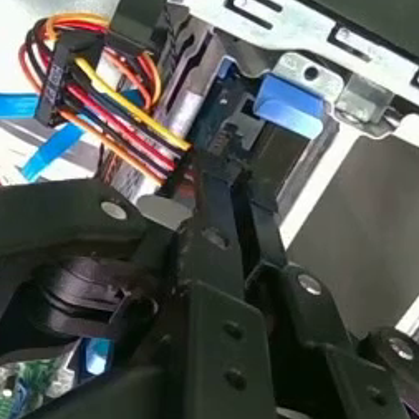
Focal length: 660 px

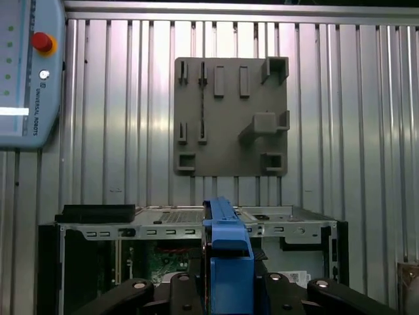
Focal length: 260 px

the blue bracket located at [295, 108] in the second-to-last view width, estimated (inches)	0.4
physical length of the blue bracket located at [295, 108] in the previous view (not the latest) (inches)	0.7
